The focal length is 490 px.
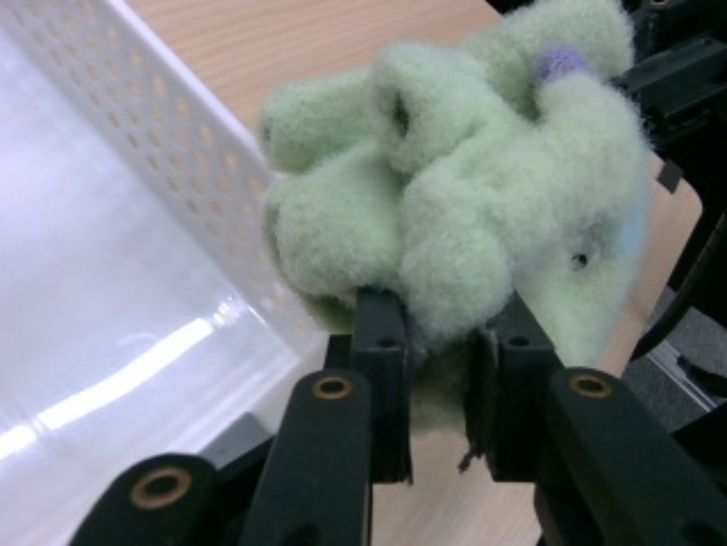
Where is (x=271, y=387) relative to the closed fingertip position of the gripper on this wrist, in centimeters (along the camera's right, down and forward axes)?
(-5.8, 4.5, 11.4)

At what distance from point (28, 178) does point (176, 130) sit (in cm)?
8.4

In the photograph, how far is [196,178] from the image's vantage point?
22.0cm

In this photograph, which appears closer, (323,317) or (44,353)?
(323,317)

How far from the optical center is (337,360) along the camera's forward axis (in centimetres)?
8.6

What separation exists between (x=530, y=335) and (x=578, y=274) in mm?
30

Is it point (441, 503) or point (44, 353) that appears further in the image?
point (441, 503)

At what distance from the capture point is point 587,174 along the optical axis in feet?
0.274

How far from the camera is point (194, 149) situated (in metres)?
0.209

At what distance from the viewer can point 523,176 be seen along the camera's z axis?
8.2 centimetres

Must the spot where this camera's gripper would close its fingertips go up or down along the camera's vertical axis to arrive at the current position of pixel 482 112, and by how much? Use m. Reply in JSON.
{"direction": "up", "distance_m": 0.037}

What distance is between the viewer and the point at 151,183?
0.830 ft

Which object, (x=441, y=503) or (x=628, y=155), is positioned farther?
(x=441, y=503)

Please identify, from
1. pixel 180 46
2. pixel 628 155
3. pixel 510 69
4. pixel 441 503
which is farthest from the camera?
pixel 180 46

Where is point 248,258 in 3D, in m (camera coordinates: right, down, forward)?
(-0.051, -0.007, 0.224)

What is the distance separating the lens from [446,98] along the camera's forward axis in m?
0.087

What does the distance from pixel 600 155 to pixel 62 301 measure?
0.714 feet

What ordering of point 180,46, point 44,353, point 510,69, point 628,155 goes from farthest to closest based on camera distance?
point 180,46 > point 44,353 > point 510,69 > point 628,155

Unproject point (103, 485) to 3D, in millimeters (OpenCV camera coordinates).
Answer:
(-97, 79, 189)

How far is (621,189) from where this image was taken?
86 mm

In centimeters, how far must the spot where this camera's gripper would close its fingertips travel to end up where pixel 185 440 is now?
14.1

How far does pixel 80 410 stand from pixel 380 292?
16.4 centimetres

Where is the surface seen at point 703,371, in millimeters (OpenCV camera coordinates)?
(854, 249, 1185)

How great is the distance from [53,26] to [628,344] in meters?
0.369

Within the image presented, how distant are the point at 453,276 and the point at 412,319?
1.5cm

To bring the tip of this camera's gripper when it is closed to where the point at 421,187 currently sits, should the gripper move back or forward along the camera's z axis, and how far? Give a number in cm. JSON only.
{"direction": "back", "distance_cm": 2.9}

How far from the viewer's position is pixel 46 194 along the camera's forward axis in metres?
0.238
